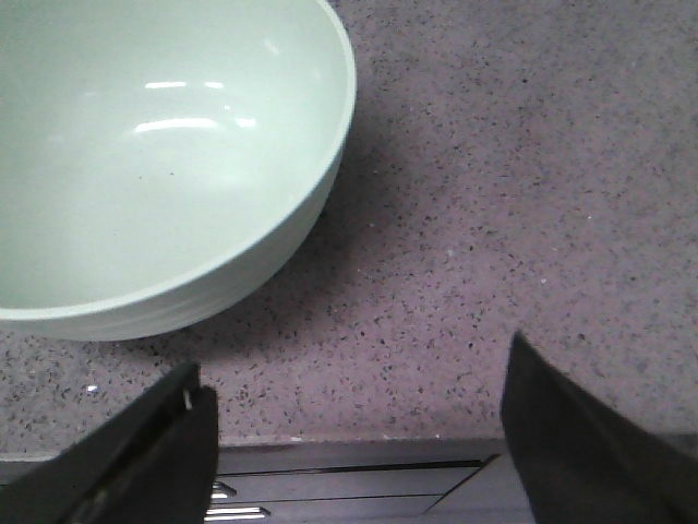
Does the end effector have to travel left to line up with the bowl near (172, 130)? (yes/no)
yes
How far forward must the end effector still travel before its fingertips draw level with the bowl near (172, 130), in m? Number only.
0.212
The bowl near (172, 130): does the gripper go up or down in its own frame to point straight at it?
up
